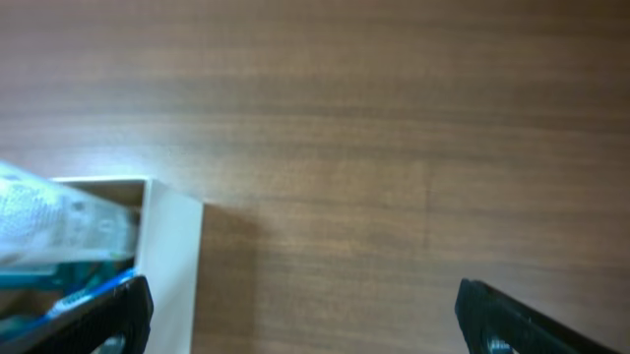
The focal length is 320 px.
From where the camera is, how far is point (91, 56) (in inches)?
16.41

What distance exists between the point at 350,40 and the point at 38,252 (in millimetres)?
359

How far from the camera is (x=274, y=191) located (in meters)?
0.34

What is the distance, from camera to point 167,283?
0.26 meters

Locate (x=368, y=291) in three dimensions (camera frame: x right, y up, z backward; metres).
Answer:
(0.054, -0.110, -0.303)

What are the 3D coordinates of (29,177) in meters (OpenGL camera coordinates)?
(-0.183, -0.001, -0.205)

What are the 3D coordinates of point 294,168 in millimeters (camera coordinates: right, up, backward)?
(-18, 8, -345)

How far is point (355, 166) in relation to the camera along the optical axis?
33.9 cm

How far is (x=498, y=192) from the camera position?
0.32 m

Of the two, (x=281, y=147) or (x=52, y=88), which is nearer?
(x=281, y=147)

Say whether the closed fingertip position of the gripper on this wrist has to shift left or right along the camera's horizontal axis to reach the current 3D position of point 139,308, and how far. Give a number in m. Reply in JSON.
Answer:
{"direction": "left", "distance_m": 0.048}

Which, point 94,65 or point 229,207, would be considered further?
point 94,65

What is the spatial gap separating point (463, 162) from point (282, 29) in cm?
26.7

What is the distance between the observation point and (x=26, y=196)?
0.20 meters

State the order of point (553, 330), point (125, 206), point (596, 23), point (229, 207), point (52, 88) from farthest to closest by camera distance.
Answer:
point (52, 88) → point (596, 23) → point (229, 207) → point (125, 206) → point (553, 330)

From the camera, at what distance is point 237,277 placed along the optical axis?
0.32m

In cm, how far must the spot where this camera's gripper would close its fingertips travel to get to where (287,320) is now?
23.2

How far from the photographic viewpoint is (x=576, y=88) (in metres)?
0.34

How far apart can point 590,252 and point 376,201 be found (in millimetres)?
201

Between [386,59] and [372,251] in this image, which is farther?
[386,59]

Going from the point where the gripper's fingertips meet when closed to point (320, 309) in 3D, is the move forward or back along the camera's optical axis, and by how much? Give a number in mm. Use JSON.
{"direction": "forward", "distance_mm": 208}

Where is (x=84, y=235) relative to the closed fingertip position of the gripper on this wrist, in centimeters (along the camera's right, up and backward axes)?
(-17.0, -1.0, -14.2)

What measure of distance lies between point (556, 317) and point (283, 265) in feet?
0.82

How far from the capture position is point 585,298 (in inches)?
11.16

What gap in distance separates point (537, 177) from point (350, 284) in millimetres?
216

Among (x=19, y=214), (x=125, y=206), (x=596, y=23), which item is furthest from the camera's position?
(x=596, y=23)

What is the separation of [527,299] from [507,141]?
156mm
